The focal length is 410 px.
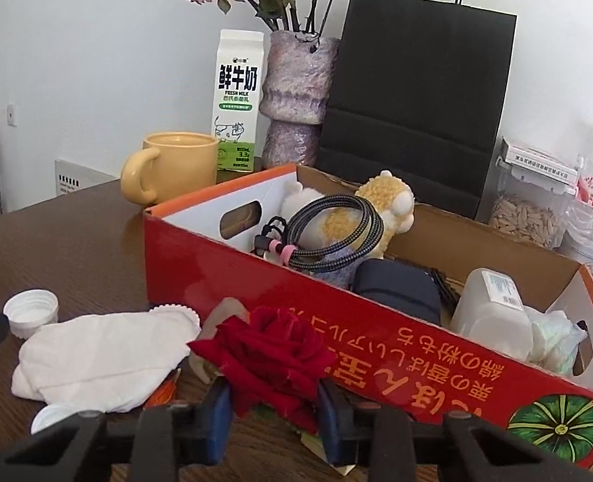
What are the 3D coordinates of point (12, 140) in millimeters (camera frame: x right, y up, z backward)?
(-1122, 442, -1345)

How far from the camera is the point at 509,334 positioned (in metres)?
0.22

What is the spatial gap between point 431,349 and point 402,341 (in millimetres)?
16

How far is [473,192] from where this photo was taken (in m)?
0.54

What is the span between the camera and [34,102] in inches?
47.31

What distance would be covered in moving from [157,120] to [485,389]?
3.080ft

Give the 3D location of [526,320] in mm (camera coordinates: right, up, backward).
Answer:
(143, -45, -225)

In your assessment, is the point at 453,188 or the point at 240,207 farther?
the point at 453,188

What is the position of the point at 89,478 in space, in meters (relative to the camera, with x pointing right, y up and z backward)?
(-0.040, -0.045, -0.063)

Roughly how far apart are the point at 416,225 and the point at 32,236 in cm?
39.8

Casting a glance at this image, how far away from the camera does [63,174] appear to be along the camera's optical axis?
3.928 feet

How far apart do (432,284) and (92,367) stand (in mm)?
261

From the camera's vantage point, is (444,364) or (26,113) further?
(26,113)

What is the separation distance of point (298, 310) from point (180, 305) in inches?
3.71

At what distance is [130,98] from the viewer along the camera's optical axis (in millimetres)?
966

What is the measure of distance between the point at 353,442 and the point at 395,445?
0.78 inches

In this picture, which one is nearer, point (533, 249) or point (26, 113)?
point (533, 249)

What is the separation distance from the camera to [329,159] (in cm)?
63.5

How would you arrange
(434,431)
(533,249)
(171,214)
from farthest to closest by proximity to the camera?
(533,249) > (171,214) > (434,431)

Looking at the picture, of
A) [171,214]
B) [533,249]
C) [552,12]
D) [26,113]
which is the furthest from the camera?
[26,113]

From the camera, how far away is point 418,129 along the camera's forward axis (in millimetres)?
556

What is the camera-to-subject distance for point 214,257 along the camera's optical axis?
0.805 ft

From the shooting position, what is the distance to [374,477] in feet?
0.20
